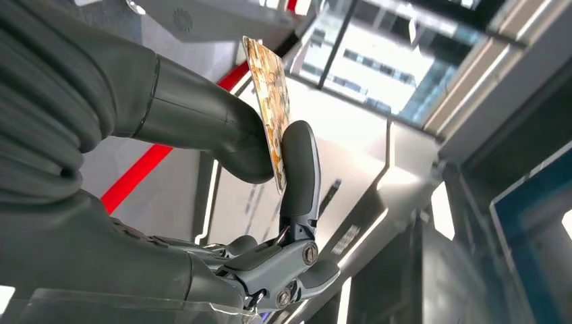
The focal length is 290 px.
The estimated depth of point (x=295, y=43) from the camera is 103 cm.
